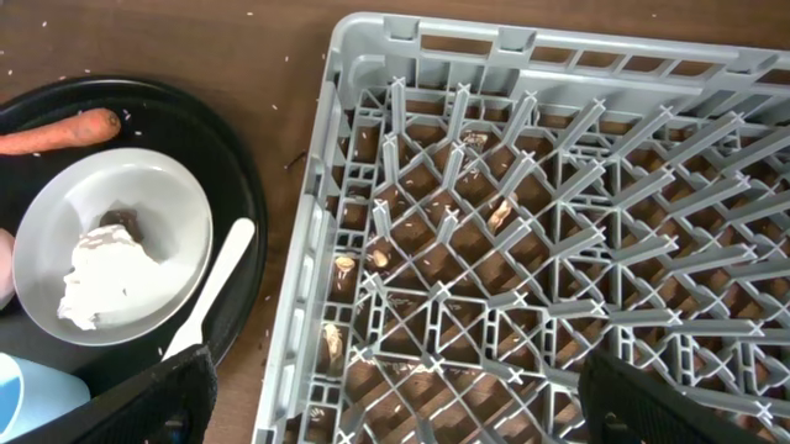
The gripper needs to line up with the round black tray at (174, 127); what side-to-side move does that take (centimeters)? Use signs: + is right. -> -23.1
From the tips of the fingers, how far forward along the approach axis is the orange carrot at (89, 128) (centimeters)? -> 31.9
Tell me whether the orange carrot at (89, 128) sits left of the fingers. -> yes
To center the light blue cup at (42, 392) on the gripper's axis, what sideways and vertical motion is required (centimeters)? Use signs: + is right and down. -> -25.6, 16.3
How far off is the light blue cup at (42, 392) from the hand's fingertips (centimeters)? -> 33.3
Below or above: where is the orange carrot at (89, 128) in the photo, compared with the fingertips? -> above
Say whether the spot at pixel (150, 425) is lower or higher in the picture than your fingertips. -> lower
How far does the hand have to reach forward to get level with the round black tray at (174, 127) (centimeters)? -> 34.9
